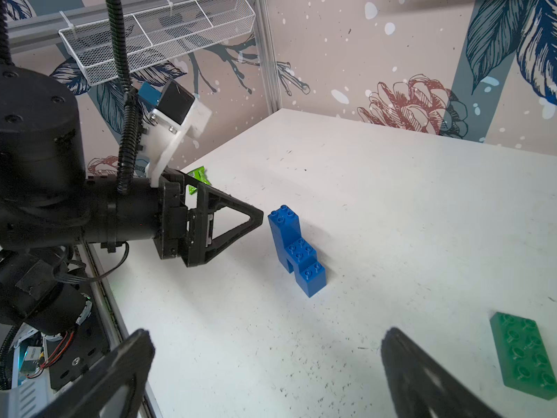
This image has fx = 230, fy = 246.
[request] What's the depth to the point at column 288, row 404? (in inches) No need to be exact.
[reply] 10 inches
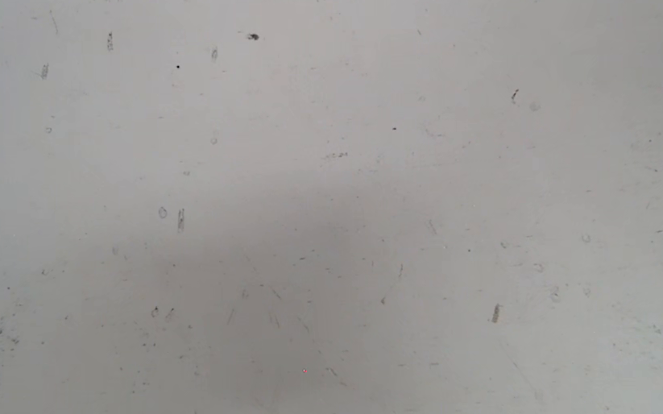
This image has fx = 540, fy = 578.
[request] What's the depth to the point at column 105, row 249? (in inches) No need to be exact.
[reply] 11 inches
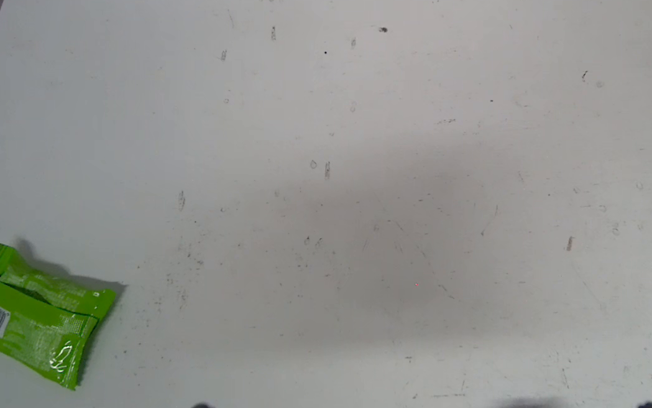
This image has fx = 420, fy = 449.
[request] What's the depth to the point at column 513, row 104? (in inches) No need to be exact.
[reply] 10 inches
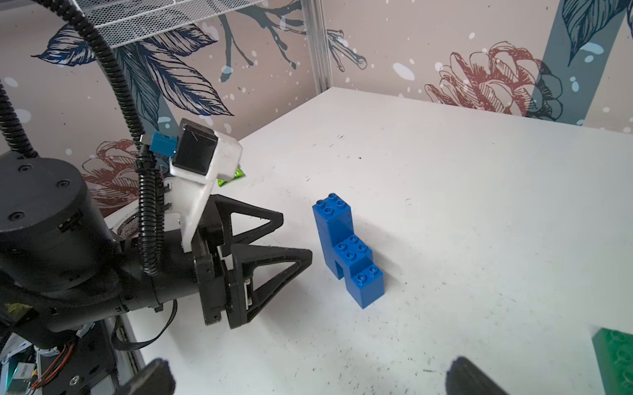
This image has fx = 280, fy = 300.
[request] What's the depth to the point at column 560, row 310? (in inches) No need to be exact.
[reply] 11 inches
